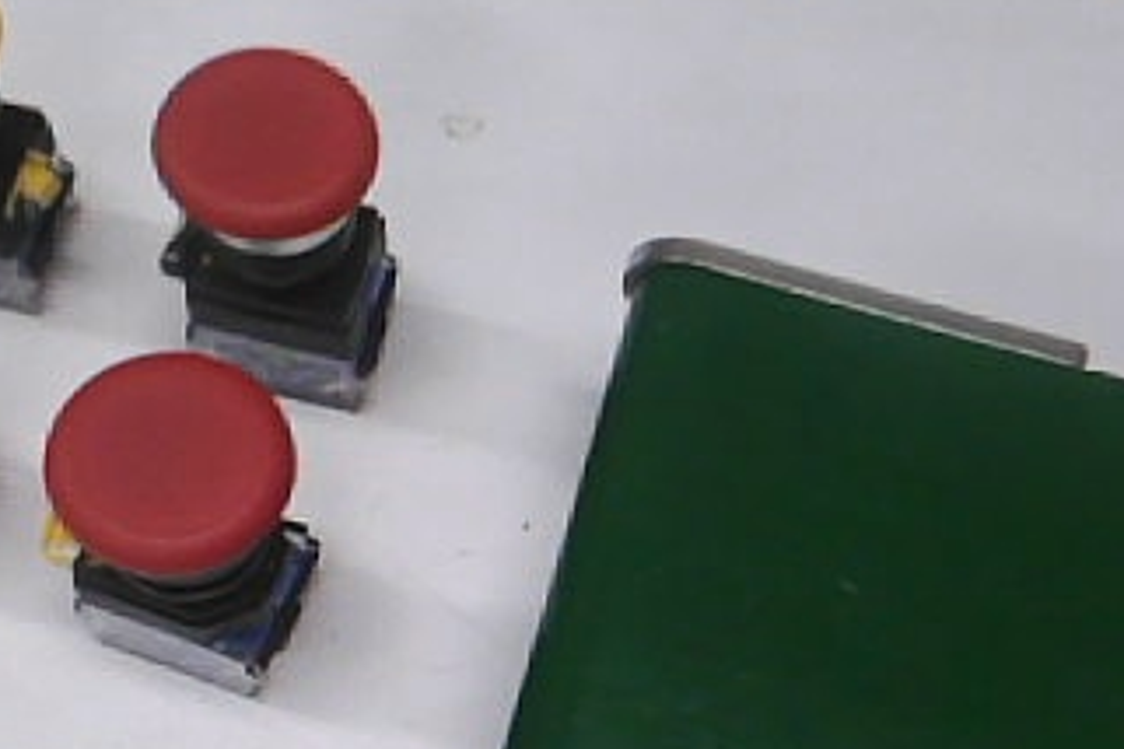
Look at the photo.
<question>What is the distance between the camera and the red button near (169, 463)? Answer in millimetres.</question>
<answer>It's roughly 270 millimetres from the lens.</answer>
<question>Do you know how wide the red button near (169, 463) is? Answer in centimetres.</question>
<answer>Something like 3.7 centimetres.</answer>
